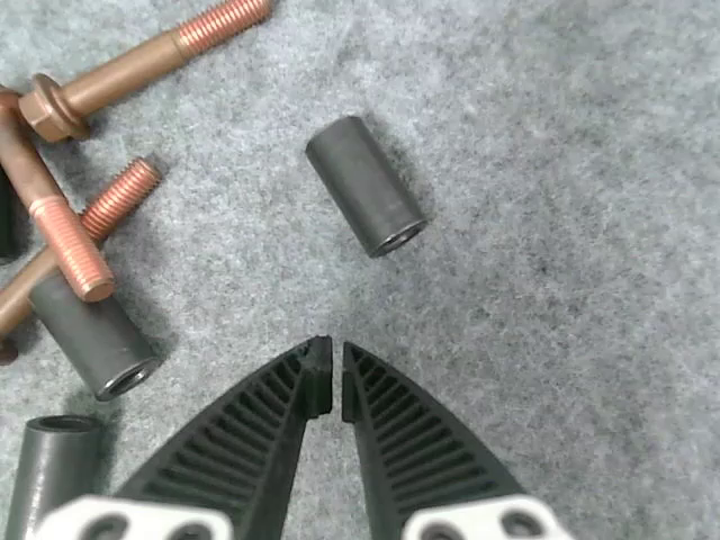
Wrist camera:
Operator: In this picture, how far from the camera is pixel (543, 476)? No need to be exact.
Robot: 5 inches.
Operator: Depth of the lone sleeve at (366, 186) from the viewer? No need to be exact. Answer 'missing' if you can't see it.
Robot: 5 inches.
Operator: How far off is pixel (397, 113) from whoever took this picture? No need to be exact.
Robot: 6 inches.
